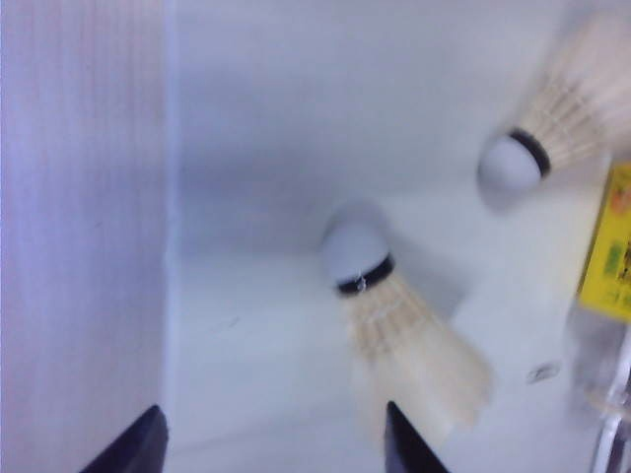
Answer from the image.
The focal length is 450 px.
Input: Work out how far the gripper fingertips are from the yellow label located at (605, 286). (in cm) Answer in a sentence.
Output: The straight-line distance between the gripper tips and the yellow label located at (605, 286) is 22.9 centimeters.
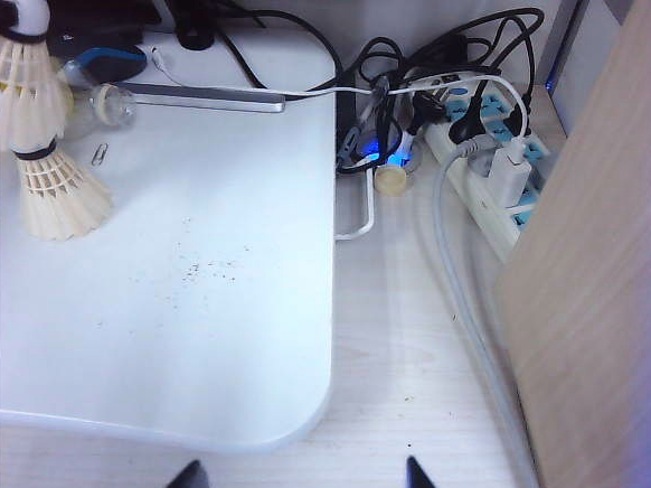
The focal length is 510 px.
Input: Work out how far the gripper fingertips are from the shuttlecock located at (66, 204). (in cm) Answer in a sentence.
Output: The straight-line distance between the gripper tips and the shuttlecock located at (66, 204) is 32.1 centimeters.
